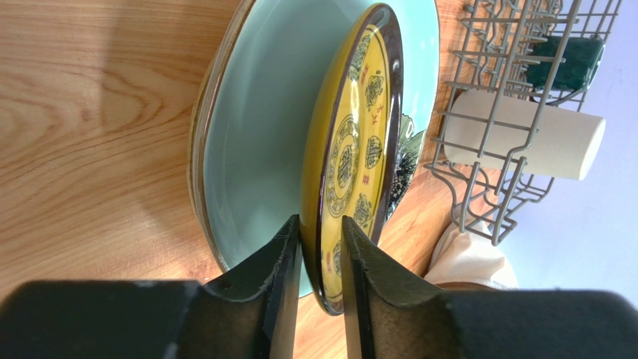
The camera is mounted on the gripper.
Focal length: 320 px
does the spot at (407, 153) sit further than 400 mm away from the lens No.
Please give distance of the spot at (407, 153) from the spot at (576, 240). 742 mm.
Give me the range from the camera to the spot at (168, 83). 131 mm.
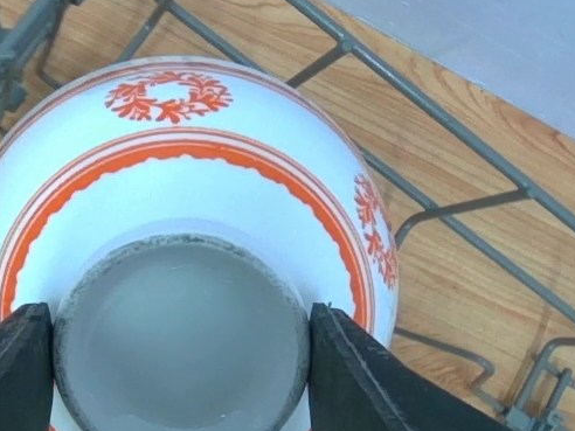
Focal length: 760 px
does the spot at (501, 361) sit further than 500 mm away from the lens No.
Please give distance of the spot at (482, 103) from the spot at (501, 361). 126 mm.
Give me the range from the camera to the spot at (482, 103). 390 mm.
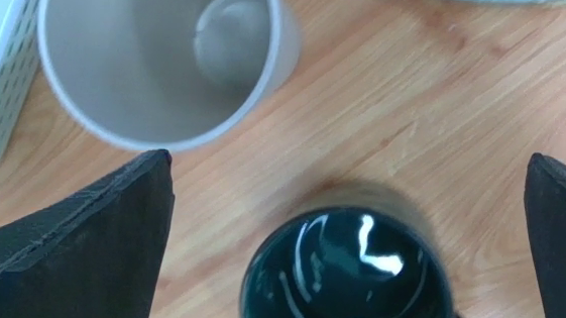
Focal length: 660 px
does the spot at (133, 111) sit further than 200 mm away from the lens Yes.
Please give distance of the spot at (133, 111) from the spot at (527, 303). 226 mm.
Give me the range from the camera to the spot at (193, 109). 313 mm.
